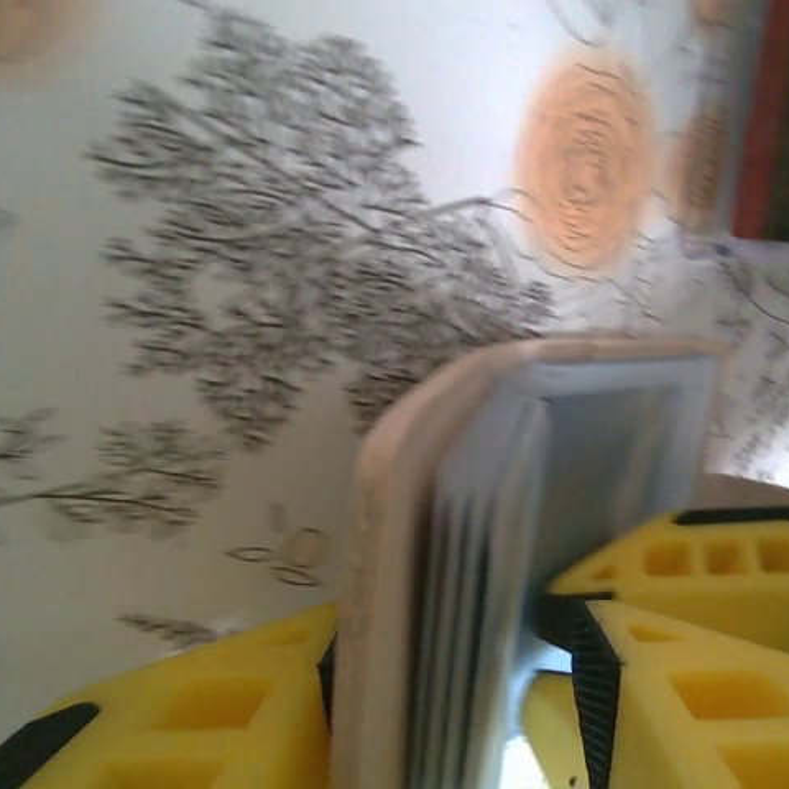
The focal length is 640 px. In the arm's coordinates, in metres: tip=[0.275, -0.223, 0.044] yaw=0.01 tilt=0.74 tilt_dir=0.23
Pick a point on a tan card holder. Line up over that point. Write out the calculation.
Tan card holder: at (423, 544)
Spot straight below the gripper: (465, 625)
Gap right in the picture ≈ -0.003 m
Gap up in the picture ≈ 0.012 m
Picture right, in the arm's axes = (cos(yaw), sin(yaw)) = (cos(0.01), sin(0.01)) = (1.000, 0.010)
Picture up, in the arm's axes = (-sin(yaw), cos(yaw)) = (-0.010, 1.000)
Move = gap right × picture right + gap up × picture up = -0.003 × (1.000, 0.010) + 0.012 × (-0.010, 1.000) = (-0.003, 0.012) m
New position = tip + move = (0.275, -0.223) + (-0.003, 0.012) = (0.272, -0.211) m
Length of the move = √((-0.003)² + 0.012²) = 0.012 m
Lined up already (within 0.02 m)? 0.012 < 0.02, so yes
